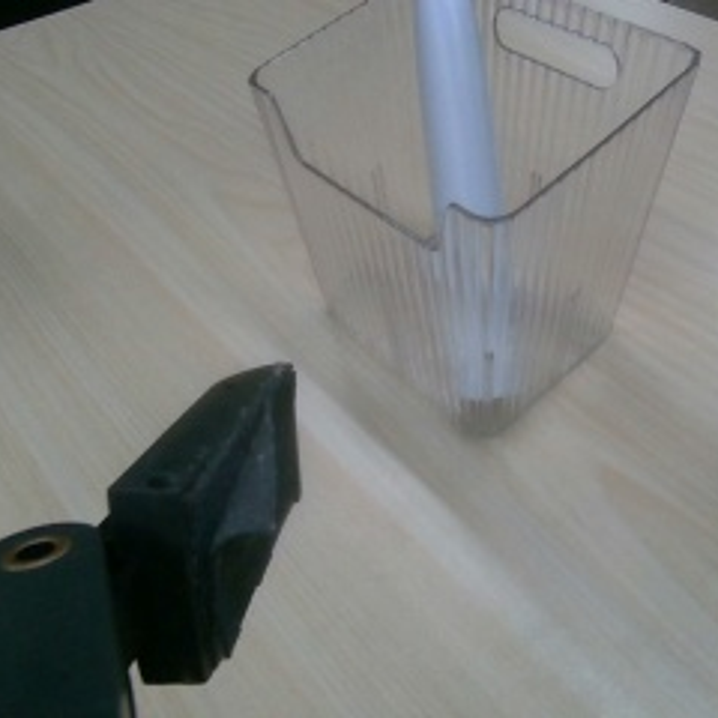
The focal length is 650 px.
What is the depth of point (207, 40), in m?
0.449
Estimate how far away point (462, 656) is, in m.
0.195
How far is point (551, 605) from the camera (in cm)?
20.5
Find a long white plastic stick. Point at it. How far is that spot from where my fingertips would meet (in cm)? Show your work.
Where the fingertips would meet: pixel (508, 396), depth ≈ 11.2 cm
Long white plastic stick: pixel (465, 178), depth ≈ 21.7 cm
Forward = object depth - fingertip depth = 21.7 - 11.2 = 10.5 cm
Right of the fingertips ≈ -0.6 cm
Down from the fingertips ≈ -6.7 cm
Distance = √(forward² + right² + down²) = √(10.5² + (-0.6)² + (-6.7)²) = 12.5 cm
